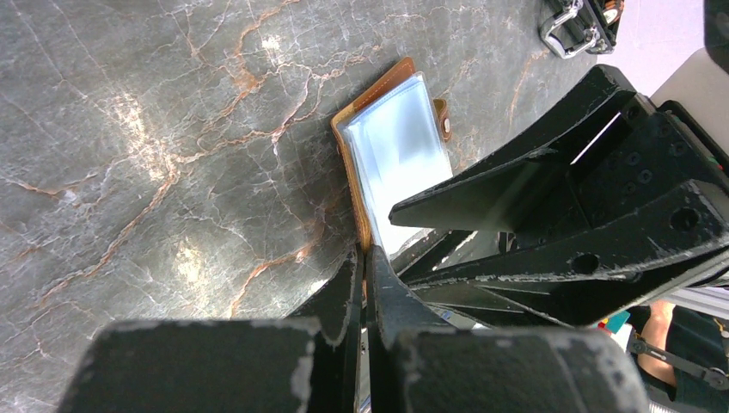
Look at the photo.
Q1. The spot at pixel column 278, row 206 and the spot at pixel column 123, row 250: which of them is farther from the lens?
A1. The spot at pixel column 278, row 206

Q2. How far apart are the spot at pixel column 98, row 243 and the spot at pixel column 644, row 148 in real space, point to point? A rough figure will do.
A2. About 0.21 m

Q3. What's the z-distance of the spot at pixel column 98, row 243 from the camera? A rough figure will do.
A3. About 0.13 m

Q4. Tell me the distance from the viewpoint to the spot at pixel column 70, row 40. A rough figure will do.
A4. About 0.11 m

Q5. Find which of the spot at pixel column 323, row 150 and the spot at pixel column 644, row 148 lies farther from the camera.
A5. The spot at pixel column 323, row 150

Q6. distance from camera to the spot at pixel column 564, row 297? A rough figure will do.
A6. About 0.17 m

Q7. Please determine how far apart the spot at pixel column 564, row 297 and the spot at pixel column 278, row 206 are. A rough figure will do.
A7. About 0.14 m

